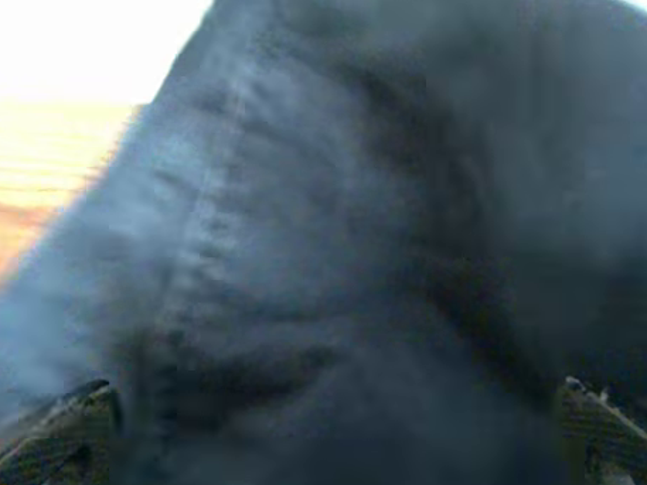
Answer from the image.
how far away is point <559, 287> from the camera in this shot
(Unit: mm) 173 mm
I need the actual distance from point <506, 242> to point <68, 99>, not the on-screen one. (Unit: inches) 10.6 in
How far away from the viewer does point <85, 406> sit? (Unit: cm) 8.6 cm
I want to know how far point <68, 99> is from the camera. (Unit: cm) 28.9 cm
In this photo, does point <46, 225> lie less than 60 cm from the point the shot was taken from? yes
